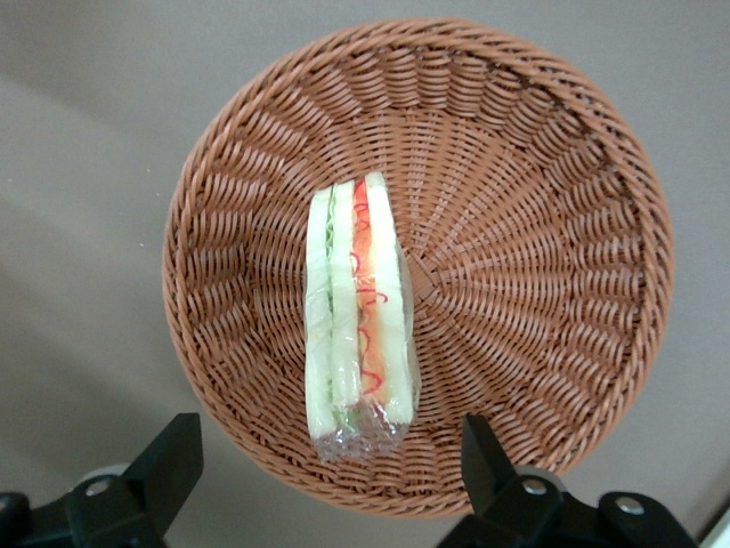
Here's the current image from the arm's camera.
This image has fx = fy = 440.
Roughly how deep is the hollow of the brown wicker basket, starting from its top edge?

4.7 cm

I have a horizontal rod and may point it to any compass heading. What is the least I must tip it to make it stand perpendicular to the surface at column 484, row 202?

88°

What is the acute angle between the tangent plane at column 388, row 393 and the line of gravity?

60°

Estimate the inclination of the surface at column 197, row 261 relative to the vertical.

30°

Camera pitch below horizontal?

80°

